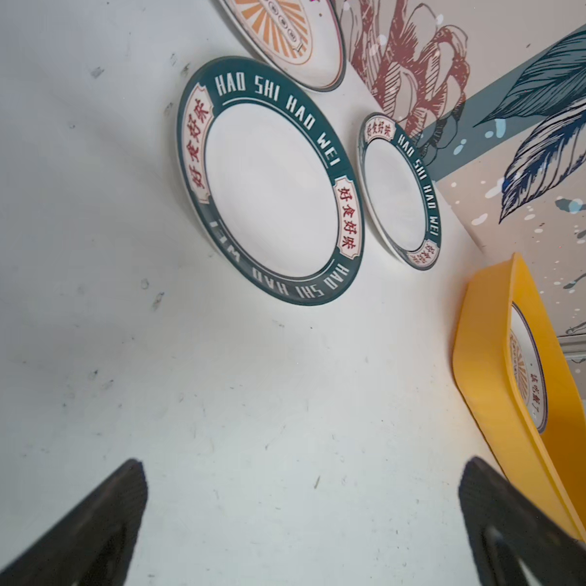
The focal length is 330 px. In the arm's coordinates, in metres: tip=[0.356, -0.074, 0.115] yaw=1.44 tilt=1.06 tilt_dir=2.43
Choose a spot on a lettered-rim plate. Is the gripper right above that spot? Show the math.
Lettered-rim plate: pixel (230, 82)
Going straight down, the gripper lands at: (153, 451)
Error right in the image ≈ 0.014 m
Error up in the image ≈ 0.225 m
Image right, in the arm's axes = (cos(yaw), sin(yaw)) = (cos(1.44), sin(1.44)) = (0.130, 0.991)
Image up, in the arm's axes = (-sin(yaw), cos(yaw)) = (-0.991, 0.130)
Move = error right × image right + error up × image up = 0.014 × (0.130, 0.991) + 0.225 × (-0.991, 0.130) = (-0.221, 0.043) m
New position = tip + move = (0.356, -0.074) + (-0.221, 0.043) = (0.135, -0.031) m
Length of the move = √((-0.221)² + 0.043²) = 0.225 m
Lined up (within 0.02 m)? 0.225 ≥ 0.02, so no
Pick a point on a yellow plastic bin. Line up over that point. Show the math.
Yellow plastic bin: pixel (503, 300)
Going straight down, the gripper lands at: (153, 451)
Error right in the image ≈ 0.375 m
Error up in the image ≈ 0.138 m
Image right, in the arm's axes = (cos(yaw), sin(yaw)) = (cos(1.44), sin(1.44)) = (0.130, 0.991)
Image up, in the arm's axes = (-sin(yaw), cos(yaw)) = (-0.991, 0.130)
Move = error right × image right + error up × image up = 0.375 × (0.130, 0.991) + 0.138 × (-0.991, 0.130) = (-0.088, 0.390) m
New position = tip + move = (0.356, -0.074) + (-0.088, 0.390) = (0.268, 0.316) m
Length of the move = √((-0.088)² + 0.390²) = 0.400 m
Lined up to begin with (within 0.02 m)? 0.400 ≥ 0.02, so no
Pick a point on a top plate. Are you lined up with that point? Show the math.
Top plate: pixel (291, 29)
Going straight down, the gripper lands at: (153, 451)
Error right in the image ≈ 0.074 m
Error up in the image ≈ 0.342 m
Image right, in the arm's axes = (cos(yaw), sin(yaw)) = (cos(1.44), sin(1.44)) = (0.130, 0.991)
Image up, in the arm's axes = (-sin(yaw), cos(yaw)) = (-0.991, 0.130)
Move = error right × image right + error up × image up = 0.074 × (0.130, 0.991) + 0.342 × (-0.991, 0.130) = (-0.329, 0.118) m
New position = tip + move = (0.356, -0.074) + (-0.329, 0.118) = (0.027, 0.044) m
Length of the move = √((-0.329)² + 0.118²) = 0.350 m
Lined up (within 0.02 m)? 0.350 ≥ 0.02, so no
